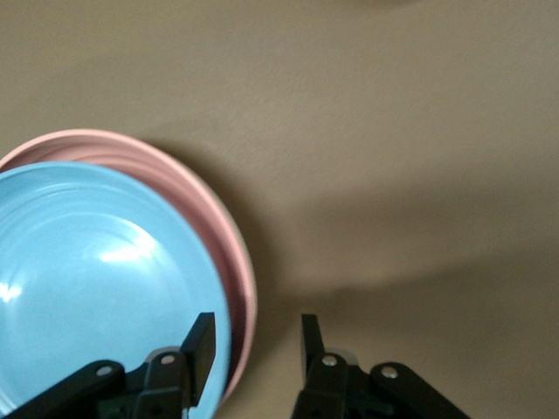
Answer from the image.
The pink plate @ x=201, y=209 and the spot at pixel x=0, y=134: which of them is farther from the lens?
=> The spot at pixel x=0, y=134
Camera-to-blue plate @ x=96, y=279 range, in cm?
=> ~22.1 centimeters
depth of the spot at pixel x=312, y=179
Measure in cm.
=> ~21.1 centimeters
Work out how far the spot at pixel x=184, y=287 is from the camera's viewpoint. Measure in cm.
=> ~20.8 centimeters
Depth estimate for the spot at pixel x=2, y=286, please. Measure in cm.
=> ~22.6 centimeters
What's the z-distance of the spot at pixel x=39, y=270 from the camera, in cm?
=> ~22.4 centimeters
